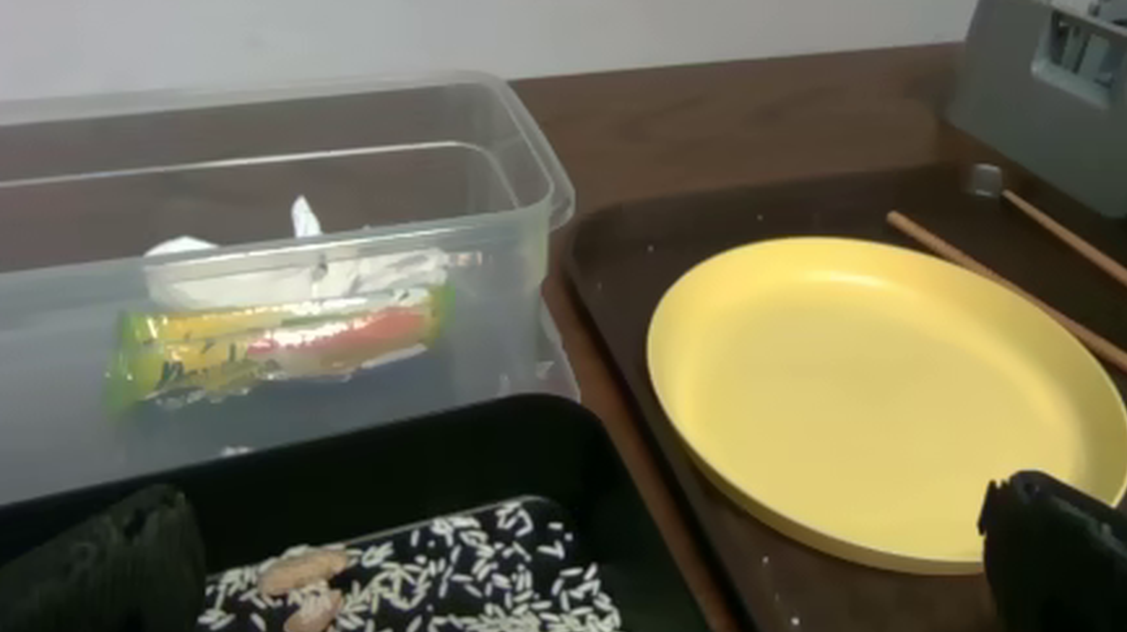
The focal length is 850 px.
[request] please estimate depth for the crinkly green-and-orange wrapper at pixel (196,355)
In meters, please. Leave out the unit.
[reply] 0.257
